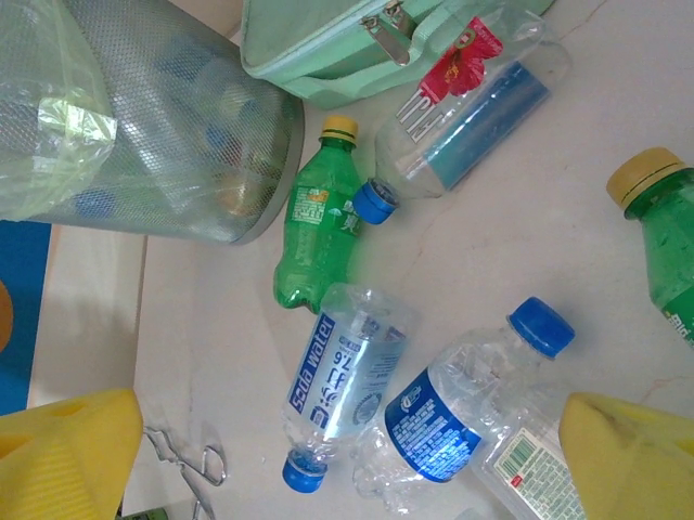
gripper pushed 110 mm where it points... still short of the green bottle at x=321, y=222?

Yes.

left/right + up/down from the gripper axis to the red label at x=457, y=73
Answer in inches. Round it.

Right by 3 in; up by 2 in.

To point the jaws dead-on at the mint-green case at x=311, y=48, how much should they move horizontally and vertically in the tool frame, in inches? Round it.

Left by 1 in; up by 3 in.

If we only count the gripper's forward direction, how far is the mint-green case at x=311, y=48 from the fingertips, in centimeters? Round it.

28 cm.

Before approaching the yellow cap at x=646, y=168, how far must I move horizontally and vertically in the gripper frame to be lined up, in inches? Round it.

Right by 5 in; up by 1 in.

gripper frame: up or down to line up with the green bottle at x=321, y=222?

Down.

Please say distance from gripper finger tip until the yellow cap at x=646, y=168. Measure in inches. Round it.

7 in.

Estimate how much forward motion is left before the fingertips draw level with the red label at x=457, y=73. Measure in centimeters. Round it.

21 cm.

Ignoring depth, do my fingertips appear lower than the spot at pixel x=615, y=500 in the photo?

No.

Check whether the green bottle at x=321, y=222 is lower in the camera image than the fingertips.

No.

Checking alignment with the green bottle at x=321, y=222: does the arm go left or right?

Left.

